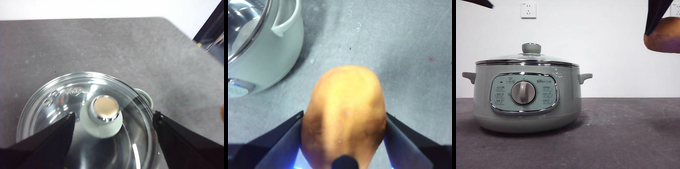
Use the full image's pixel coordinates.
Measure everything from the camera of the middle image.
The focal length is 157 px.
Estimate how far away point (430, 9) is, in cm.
32.9
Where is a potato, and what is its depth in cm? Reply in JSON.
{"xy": [343, 116], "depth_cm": 9.7}
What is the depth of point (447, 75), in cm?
29.7
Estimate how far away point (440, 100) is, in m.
0.290
